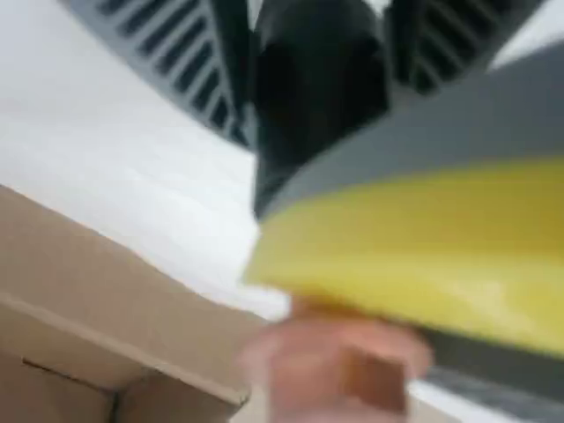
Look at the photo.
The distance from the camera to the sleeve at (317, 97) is 4.1 inches.
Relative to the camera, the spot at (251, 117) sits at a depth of 4.6 inches.
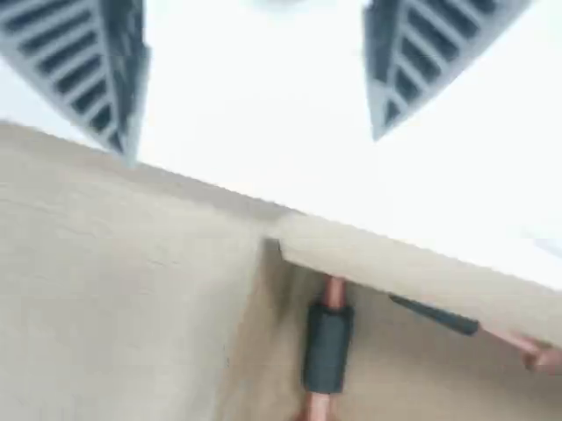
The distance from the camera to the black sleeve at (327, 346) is 9.7 inches.
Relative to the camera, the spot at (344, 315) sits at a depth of 9.9 inches.
